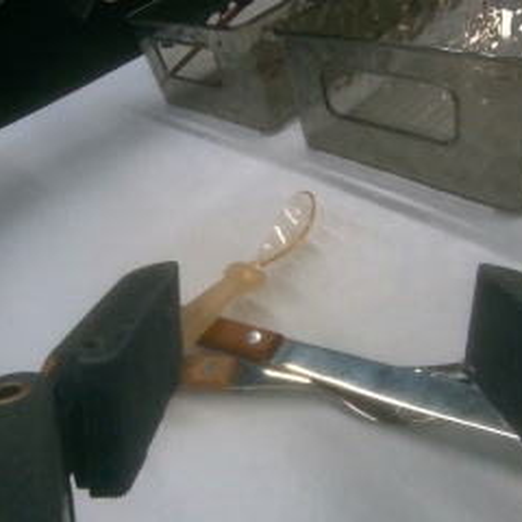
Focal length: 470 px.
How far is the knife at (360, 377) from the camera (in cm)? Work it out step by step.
Physical size ≈ 1.3 cm
Opposite edges: (356, 395), (365, 359)
Size in pixels = √((365 − 356)² + (395 − 359)²) = 37 px
Distance from the camera = focal length × physical size / size in pixels = 470 × 1.3 / 37 = 16.5 cm
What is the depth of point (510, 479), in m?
0.147
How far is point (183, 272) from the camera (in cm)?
25.7
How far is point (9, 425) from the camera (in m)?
0.057
